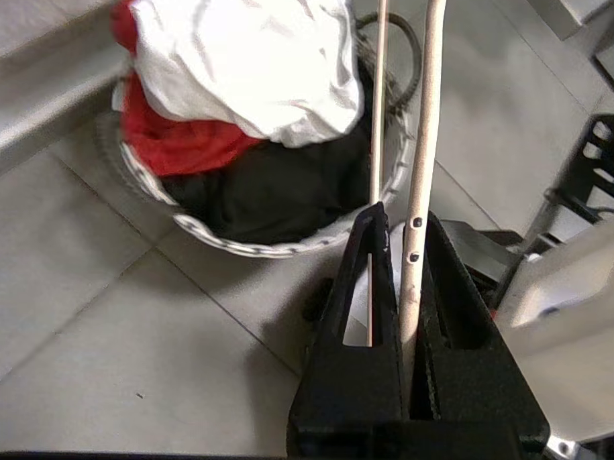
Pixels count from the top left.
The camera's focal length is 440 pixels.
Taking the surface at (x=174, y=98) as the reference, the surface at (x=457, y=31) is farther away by 73.8 cm.
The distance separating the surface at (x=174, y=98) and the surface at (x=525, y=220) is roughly 97.3 cm.
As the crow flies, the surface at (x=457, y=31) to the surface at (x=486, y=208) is 51.9 cm.
